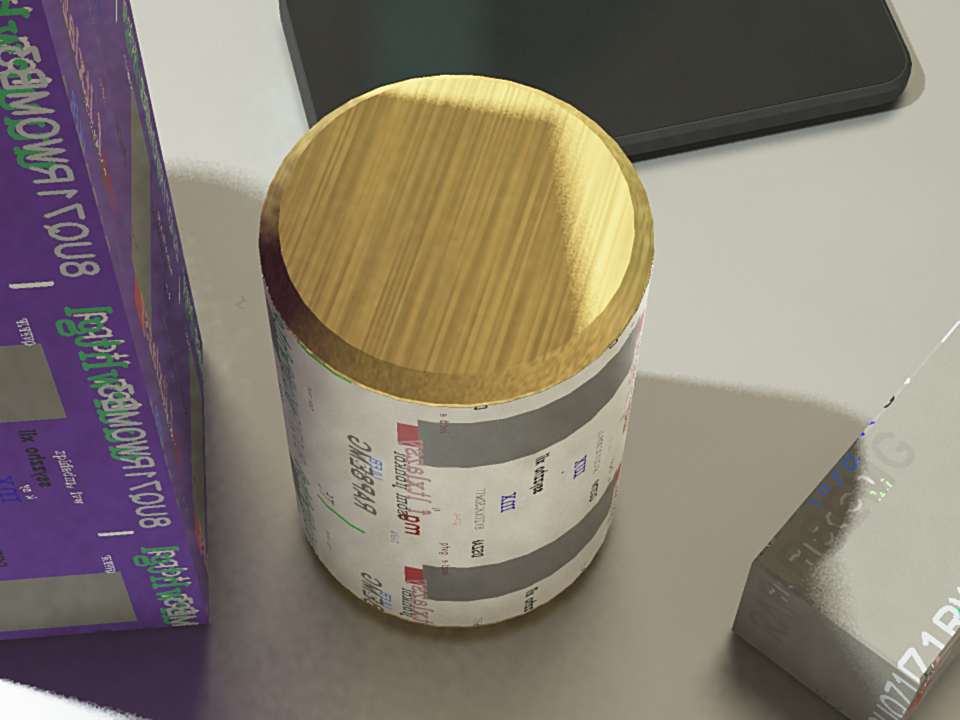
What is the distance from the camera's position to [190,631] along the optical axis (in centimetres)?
44.9

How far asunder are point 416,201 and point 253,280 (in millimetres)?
129

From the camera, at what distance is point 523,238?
1.218ft

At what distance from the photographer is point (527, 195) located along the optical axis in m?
0.376

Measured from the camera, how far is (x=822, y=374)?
1.589 feet

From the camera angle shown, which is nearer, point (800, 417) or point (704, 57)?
point (800, 417)

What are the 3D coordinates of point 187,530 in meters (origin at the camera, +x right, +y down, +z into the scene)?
(-0.060, 0.035, 0.414)

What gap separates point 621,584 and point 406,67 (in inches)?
5.92

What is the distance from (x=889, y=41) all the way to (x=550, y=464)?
195 millimetres

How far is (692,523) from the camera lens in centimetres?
46.4

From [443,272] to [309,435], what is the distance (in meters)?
0.051

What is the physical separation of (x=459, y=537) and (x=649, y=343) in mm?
102

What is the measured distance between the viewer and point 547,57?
0.522m

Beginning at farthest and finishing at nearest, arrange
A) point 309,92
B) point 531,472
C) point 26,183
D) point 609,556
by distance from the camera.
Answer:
point 309,92
point 609,556
point 531,472
point 26,183

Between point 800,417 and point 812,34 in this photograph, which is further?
point 812,34

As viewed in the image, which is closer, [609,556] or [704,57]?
[609,556]

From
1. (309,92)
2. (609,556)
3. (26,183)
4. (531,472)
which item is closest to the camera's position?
(26,183)

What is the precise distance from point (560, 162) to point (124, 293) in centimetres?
9.1

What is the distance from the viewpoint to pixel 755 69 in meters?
0.521

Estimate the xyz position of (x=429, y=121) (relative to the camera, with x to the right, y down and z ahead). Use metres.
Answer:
(-0.010, -0.046, 0.384)

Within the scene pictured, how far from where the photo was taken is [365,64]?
52.0cm

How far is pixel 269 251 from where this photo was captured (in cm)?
37.2

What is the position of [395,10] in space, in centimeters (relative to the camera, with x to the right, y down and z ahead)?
(-2.2, -9.2, 52.9)
